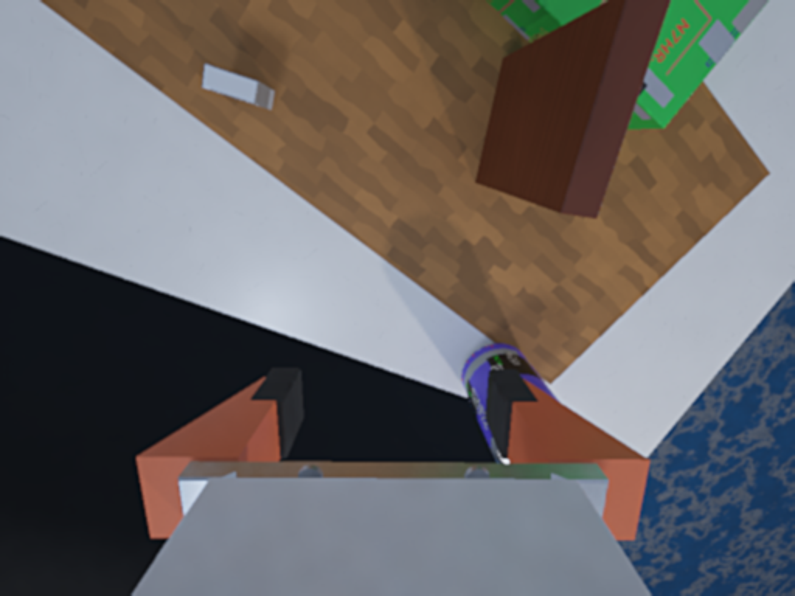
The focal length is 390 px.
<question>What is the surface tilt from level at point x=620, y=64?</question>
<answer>0°.</answer>
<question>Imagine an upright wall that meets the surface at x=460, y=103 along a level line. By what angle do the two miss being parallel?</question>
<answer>90°.</answer>
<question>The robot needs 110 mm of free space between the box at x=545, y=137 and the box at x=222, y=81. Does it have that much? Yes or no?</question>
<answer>Yes.</answer>
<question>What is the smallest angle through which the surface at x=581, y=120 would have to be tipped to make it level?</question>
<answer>89°.</answer>
